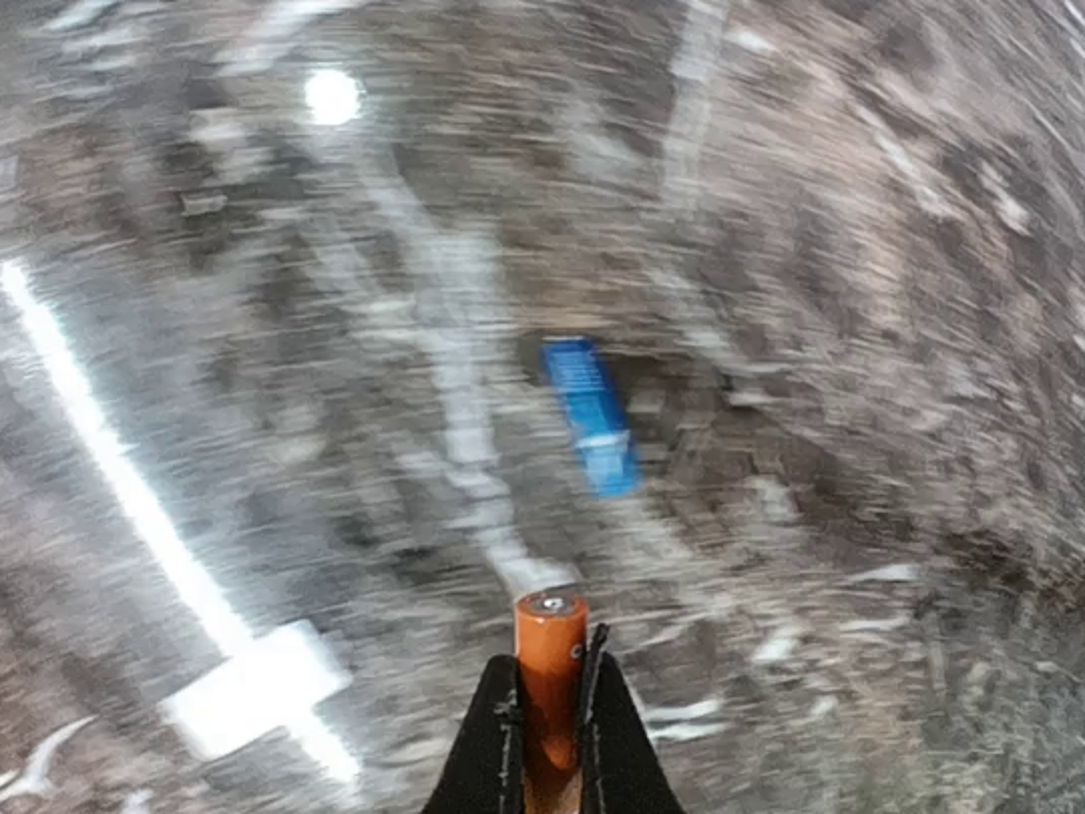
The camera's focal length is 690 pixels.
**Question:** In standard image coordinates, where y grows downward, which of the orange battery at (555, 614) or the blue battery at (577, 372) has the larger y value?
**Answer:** the orange battery

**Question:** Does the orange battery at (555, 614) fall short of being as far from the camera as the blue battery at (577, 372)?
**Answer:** yes

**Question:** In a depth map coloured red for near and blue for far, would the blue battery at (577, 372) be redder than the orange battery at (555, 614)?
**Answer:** no

